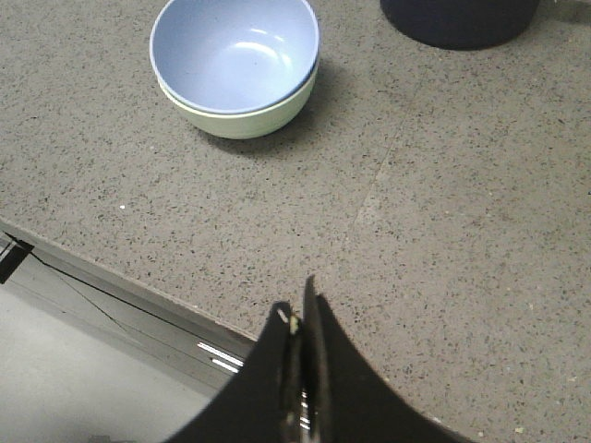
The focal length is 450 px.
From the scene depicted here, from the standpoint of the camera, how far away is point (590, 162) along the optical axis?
36.4 cm

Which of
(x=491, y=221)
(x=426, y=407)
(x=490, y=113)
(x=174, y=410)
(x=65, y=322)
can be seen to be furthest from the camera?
(x=65, y=322)

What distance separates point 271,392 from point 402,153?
330 mm

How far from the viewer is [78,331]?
1189 mm

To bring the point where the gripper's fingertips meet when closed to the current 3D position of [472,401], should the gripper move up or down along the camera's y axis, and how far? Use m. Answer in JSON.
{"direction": "down", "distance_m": 0.083}

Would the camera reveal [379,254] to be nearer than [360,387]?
No

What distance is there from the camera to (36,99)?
0.443 metres

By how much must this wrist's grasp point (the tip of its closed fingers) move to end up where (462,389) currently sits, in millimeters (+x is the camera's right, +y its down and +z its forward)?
(101, 77, 165)

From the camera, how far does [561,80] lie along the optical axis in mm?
413

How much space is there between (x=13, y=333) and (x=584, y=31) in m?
1.357

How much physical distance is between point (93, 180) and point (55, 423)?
3.119ft

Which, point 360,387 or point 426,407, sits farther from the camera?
point 426,407

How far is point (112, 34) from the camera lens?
1.602 ft

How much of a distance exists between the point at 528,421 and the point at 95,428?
1067 millimetres

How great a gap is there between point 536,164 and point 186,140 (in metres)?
0.292

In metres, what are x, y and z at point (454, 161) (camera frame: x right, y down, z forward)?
(0.132, -0.040, 0.373)

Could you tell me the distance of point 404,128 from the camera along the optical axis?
39.5 centimetres

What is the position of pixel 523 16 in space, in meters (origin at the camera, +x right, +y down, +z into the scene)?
(0.211, -0.178, 0.419)

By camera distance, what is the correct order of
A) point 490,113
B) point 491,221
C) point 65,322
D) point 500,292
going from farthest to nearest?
point 65,322 > point 490,113 > point 491,221 > point 500,292

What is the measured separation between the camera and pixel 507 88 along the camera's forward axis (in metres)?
0.412

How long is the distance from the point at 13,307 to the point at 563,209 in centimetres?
133.2

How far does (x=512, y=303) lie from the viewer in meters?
0.308

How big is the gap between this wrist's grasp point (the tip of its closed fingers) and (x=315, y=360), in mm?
31

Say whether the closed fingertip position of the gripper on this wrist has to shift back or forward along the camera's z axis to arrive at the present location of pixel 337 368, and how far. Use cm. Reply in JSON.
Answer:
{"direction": "back", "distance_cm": 3.6}

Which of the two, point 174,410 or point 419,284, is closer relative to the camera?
point 419,284

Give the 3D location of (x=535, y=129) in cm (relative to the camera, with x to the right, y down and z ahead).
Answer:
(20.4, -6.8, 38.5)

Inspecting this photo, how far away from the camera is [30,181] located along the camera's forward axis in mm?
389
